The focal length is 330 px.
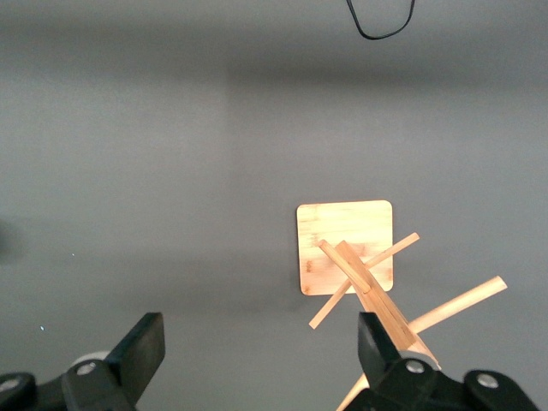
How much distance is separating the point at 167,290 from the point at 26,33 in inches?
19.52

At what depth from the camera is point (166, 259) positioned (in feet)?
1.929

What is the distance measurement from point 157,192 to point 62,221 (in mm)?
182

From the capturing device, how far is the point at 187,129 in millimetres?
562

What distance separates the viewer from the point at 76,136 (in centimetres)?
56.8

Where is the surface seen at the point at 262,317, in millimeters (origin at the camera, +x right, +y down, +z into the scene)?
(-25, 199, 596)

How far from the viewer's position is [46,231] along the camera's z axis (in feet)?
1.930

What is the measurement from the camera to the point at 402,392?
0.304 ft

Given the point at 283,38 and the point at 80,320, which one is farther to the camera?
the point at 80,320

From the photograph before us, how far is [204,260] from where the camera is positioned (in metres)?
0.587

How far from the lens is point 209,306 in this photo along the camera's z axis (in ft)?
1.955

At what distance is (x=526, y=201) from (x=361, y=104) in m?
0.327

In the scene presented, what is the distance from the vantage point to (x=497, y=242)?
1.869 ft

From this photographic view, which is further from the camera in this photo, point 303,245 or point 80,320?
point 80,320

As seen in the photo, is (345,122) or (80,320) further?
(80,320)

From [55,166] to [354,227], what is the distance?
1.741ft

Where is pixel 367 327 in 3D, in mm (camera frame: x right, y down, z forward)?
(37, 49, 134)

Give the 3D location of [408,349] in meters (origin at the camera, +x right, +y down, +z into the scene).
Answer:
(0.098, 0.107, 0.246)

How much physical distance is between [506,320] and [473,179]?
26.2 cm

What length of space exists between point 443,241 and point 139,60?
604 mm

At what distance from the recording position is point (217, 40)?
0.544 meters
